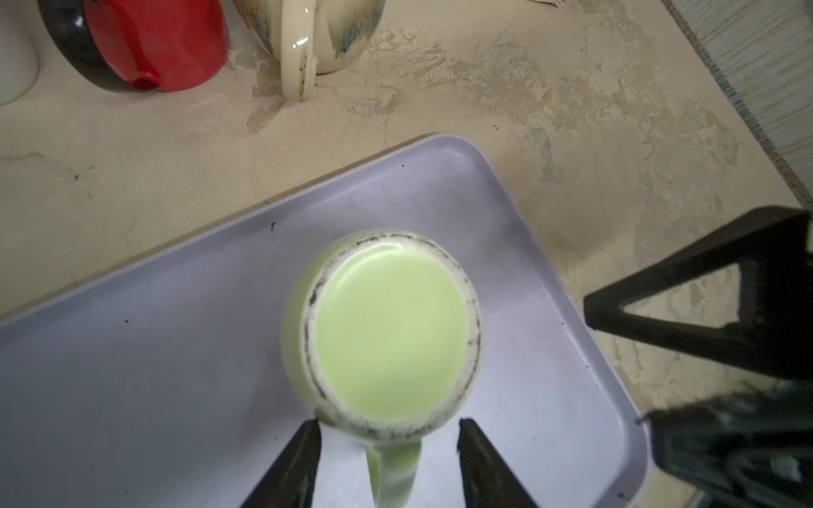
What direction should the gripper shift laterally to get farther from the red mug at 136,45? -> Right.
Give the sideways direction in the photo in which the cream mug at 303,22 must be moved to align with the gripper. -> Right.
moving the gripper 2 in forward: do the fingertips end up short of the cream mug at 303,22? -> Yep.
